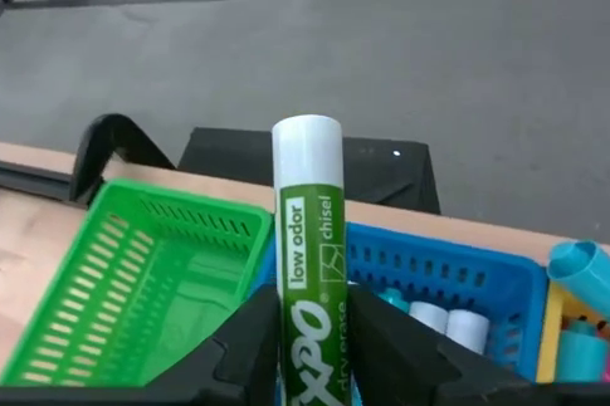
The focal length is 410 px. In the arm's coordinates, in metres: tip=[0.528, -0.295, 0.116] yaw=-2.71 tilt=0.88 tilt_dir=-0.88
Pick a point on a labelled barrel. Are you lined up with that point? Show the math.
Labelled barrel: pixel (311, 333)
Spot straight below the gripper: (311, 298)
Offset right in the picture ≈ 0.003 m
Offset up in the picture ≈ -0.013 m
Picture right, in the arm's axes = (cos(yaw), sin(yaw)) = (cos(-2.71), sin(-2.71)) = (-0.908, -0.418)
Picture up, in the arm's axes = (-sin(yaw), cos(yaw)) = (0.418, -0.908)
Move = offset right * picture right + offset up * picture up = 0.003 * (-0.908, -0.418) + (-0.013) * (0.418, -0.908) = (-0.008, 0.011) m
Goal = tip + move = (0.528, -0.295) + (-0.008, 0.011) = (0.520, -0.284) m
Distance to move = sqrt((-0.008)^2 + 0.011^2) = 0.014 m
Lined up (within 0.02 m)? 0.014 < 0.02, so yes
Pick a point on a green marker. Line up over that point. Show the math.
Green marker: pixel (307, 239)
Spot straight below the gripper: (311, 298)
Offset right in the picture ≈ 0.004 m
Offset up in the picture ≈ 0.007 m
Picture right, in the arm's axes = (cos(yaw), sin(yaw)) = (cos(-2.71), sin(-2.71)) = (-0.908, -0.418)
Picture up, in the arm's axes = (-sin(yaw), cos(yaw)) = (0.418, -0.908)
Move = offset right * picture right + offset up * picture up = 0.004 * (-0.908, -0.418) + 0.007 * (0.418, -0.908) = (-0.001, -0.008) m
Goal = tip + move = (0.528, -0.295) + (-0.001, -0.008) = (0.527, -0.303) m
Distance to move = sqrt((-0.001)^2 + (-0.008)^2) = 0.008 m
Lined up before the move (within 0.02 m)? 0.008 < 0.02, so yes
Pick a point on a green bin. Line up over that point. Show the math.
Green bin: pixel (140, 296)
Spot straight below the gripper: (311, 298)
Offset right in the picture ≈ -0.137 m
Offset up in the picture ≈ 0.049 m
Picture right, in the arm's axes = (cos(yaw), sin(yaw)) = (cos(-2.71), sin(-2.71)) = (-0.908, -0.418)
Picture up, in the arm's axes = (-sin(yaw), cos(yaw)) = (0.418, -0.908)
Move = offset right * picture right + offset up * picture up = -0.137 * (-0.908, -0.418) + 0.049 * (0.418, -0.908) = (0.145, 0.013) m
Goal = tip + move = (0.528, -0.295) + (0.145, 0.013) = (0.673, -0.282) m
Distance to move = sqrt(0.145^2 + 0.013^2) = 0.146 m
Lined up before the move (within 0.02 m)? 0.146 >= 0.02, so no
